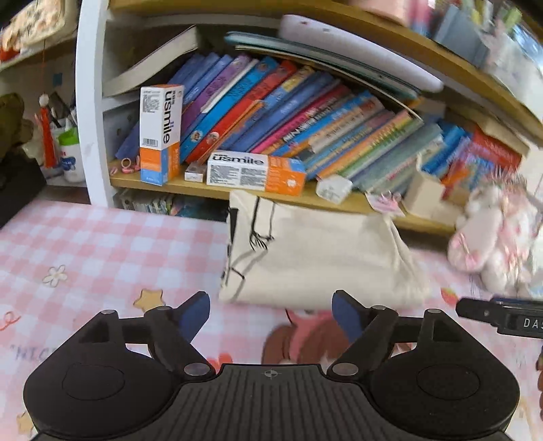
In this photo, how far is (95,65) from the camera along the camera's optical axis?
224mm

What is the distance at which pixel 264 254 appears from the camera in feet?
0.878

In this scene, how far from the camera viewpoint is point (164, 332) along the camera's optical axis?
0.251 feet

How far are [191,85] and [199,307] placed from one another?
35.7 centimetres

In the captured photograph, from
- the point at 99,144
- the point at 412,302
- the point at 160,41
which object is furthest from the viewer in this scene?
the point at 160,41

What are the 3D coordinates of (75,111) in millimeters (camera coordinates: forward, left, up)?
(383, 434, 269)

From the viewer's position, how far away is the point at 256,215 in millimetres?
313

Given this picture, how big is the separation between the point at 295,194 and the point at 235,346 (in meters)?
0.244

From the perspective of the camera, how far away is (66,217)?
0.312 m

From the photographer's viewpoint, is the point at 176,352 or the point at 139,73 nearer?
the point at 176,352

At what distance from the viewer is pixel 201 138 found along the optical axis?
0.382 metres

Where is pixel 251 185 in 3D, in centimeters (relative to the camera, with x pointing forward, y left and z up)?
(37.2, 2.9, 7.1)

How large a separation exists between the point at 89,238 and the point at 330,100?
406 millimetres

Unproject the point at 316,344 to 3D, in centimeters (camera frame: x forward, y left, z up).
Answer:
(23.1, -4.4, -11.0)

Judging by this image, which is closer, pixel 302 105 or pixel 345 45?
pixel 345 45

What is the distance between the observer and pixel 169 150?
1.096 feet

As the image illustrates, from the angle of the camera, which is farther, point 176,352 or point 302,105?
point 302,105

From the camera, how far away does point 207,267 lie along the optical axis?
293 mm

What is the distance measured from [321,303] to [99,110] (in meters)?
0.392

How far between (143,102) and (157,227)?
0.178 meters

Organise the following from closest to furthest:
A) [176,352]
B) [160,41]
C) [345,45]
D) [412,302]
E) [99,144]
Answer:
[176,352], [345,45], [412,302], [99,144], [160,41]

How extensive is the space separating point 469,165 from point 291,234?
15.87 inches

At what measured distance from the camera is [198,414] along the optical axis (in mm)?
43
